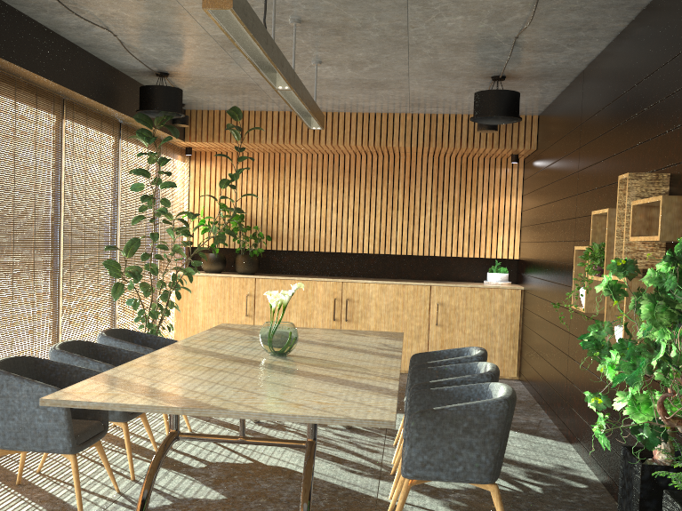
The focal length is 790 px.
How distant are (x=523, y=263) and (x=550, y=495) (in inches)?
219

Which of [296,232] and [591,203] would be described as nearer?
[591,203]

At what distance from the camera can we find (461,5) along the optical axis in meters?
5.71

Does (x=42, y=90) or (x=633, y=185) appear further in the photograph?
(x=42, y=90)

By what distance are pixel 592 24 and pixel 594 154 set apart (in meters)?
1.25

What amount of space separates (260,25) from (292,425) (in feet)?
13.9

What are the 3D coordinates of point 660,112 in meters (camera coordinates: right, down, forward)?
(2.03, -0.91, 5.14)

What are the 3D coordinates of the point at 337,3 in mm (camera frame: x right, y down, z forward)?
(-28, -1807, 5730)

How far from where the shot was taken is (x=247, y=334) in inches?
276

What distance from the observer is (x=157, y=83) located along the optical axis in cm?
887

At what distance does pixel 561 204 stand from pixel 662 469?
17.3 ft

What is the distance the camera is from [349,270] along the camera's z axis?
11802 millimetres

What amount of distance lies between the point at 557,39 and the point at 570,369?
3003 millimetres

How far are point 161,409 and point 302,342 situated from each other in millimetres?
2775

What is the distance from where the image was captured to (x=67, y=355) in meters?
5.67

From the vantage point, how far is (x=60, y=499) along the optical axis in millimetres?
5138

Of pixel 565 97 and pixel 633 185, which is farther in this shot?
pixel 565 97

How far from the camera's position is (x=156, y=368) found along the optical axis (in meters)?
5.02

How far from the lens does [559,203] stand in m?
8.46

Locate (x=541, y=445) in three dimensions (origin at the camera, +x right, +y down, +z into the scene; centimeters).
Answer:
(182, 174, 719)

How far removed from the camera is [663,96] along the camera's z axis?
16.7 feet

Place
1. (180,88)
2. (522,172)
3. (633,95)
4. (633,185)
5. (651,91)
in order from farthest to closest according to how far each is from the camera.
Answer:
(522,172), (180,88), (633,95), (651,91), (633,185)

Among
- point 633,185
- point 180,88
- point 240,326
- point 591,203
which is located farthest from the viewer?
point 180,88
